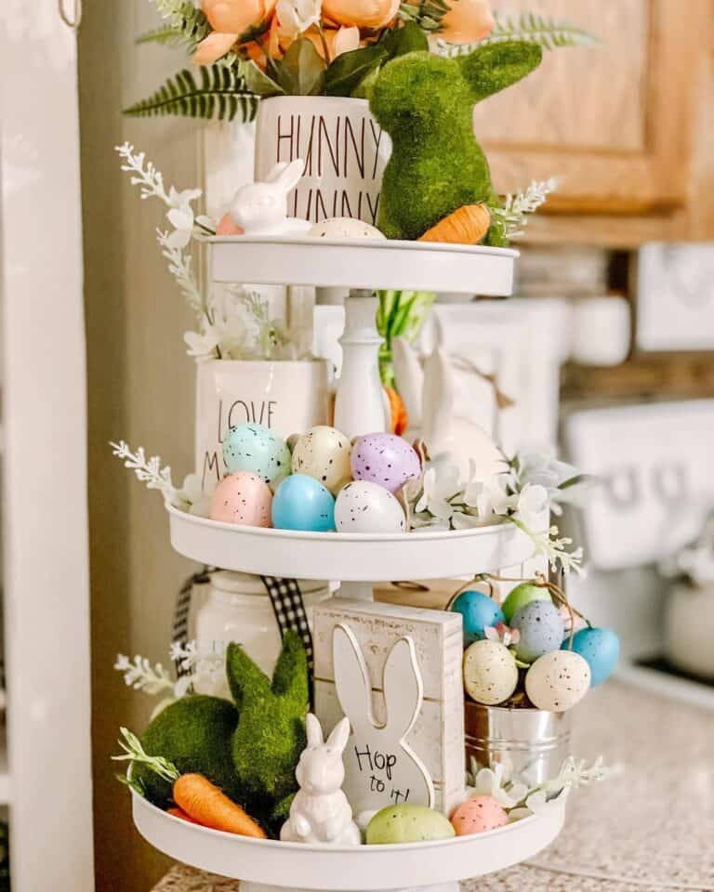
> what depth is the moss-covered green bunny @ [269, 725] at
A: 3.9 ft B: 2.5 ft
A
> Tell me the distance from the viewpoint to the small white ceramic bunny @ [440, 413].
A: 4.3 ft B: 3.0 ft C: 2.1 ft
A
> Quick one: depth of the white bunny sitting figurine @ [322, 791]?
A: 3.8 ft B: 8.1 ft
A
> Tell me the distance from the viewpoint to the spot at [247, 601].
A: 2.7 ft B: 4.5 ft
B
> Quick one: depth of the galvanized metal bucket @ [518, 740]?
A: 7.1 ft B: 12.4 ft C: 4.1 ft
C
